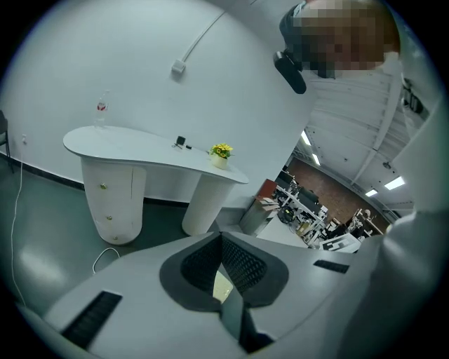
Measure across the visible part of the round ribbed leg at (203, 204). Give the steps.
Real span ~ 24.7 cm
Opposite edges: (191, 200), (218, 211)
Span in pixels = sqrt((218 - 191)**2 + (211 - 200)**2) = 29 px
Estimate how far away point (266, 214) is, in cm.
150.3
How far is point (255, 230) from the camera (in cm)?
160.8
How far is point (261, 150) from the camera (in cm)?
133.7
